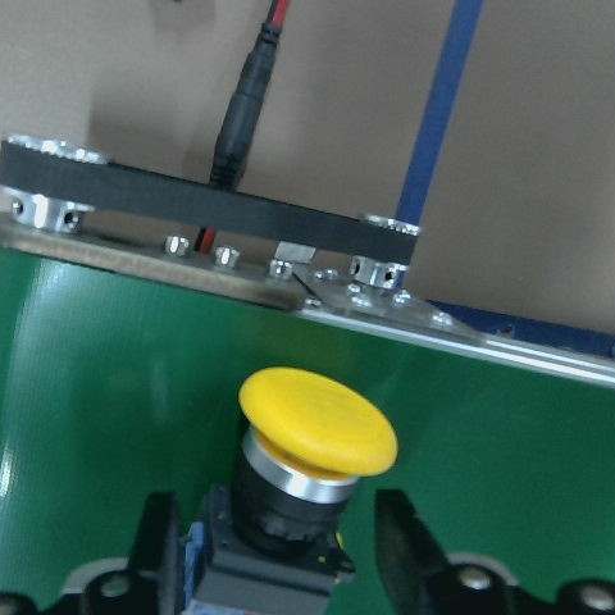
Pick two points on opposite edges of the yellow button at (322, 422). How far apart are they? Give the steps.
True size ≈ 4.0 cm
Edge pixels: (243, 383), (393, 458)
Size in the image = √((393 - 243)² + (458 - 383)²) = 168 px
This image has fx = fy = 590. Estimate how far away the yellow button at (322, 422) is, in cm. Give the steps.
Distance from the camera = focal length · true size / size in the image = 590 · 4.0 / 168 = 14.0 cm
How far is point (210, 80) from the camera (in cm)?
20.4
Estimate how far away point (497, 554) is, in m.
0.181
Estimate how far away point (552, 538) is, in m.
0.181
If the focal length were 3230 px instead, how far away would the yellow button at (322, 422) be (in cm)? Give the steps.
Distance from the camera = focal length · true size / size in the image = 3230 · 4.0 / 168 = 76.9 cm
